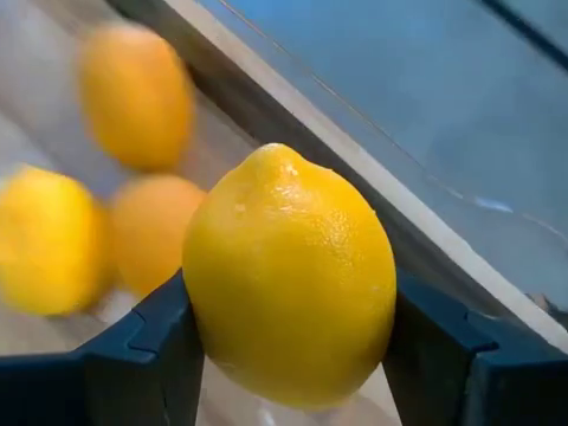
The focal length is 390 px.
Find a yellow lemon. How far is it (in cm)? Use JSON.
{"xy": [290, 272], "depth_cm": 7.7}
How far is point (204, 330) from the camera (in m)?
0.084
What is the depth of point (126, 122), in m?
0.186
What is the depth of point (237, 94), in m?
0.231
